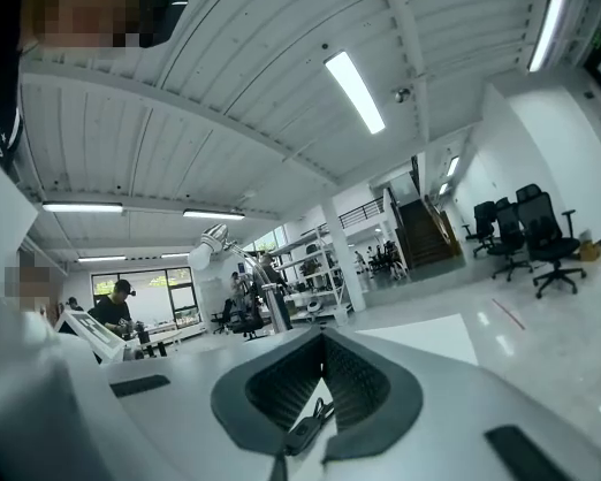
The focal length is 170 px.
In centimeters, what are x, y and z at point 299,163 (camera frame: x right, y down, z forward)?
(-2.5, -120.2, 261.8)

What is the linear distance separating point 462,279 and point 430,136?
265.8 centimetres

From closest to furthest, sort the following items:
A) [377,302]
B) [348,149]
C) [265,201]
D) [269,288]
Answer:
[269,288], [348,149], [377,302], [265,201]

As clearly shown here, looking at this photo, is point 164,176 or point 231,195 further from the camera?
point 231,195

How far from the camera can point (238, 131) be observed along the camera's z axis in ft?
5.869

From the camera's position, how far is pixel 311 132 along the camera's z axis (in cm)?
224.8

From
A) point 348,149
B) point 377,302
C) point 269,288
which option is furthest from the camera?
point 377,302

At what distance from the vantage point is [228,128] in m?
1.690

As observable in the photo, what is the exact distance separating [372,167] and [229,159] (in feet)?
8.531

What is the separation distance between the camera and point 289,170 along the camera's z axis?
303.6 cm

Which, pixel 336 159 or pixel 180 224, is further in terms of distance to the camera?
pixel 180 224

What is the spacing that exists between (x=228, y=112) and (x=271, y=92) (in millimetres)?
513

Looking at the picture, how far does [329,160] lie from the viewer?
2.973 metres

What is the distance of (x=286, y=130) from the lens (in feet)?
6.968

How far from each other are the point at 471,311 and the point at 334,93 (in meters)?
3.053

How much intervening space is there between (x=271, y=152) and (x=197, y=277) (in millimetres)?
4358

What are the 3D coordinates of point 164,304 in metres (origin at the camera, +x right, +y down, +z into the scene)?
(-4.181, 1.887, 4.482)

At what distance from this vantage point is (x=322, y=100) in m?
1.753

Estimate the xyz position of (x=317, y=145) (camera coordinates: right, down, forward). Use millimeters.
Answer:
(237, -1494, 2537)

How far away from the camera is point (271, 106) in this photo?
171.5 cm

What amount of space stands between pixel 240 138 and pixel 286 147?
0.765m

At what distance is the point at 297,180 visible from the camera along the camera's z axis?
3385mm

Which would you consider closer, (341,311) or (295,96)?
(295,96)
